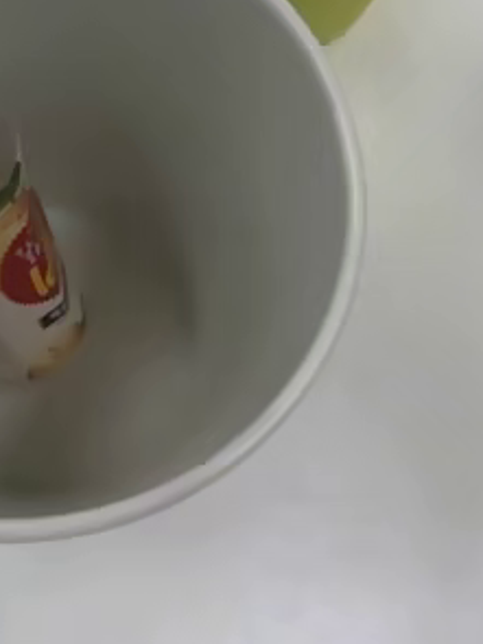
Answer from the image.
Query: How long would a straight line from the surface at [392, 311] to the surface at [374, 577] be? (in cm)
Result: about 15.3 centimeters
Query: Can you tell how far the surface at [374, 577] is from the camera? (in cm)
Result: about 46.8 centimeters
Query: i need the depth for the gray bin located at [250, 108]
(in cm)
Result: about 31.7 centimeters
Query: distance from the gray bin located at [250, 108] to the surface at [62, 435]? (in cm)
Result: about 21.4 centimeters
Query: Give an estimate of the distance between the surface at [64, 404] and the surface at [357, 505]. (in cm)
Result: about 17.0 centimeters
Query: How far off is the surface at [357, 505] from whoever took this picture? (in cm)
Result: about 47.7 centimeters
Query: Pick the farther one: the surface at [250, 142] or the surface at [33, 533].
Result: the surface at [250, 142]
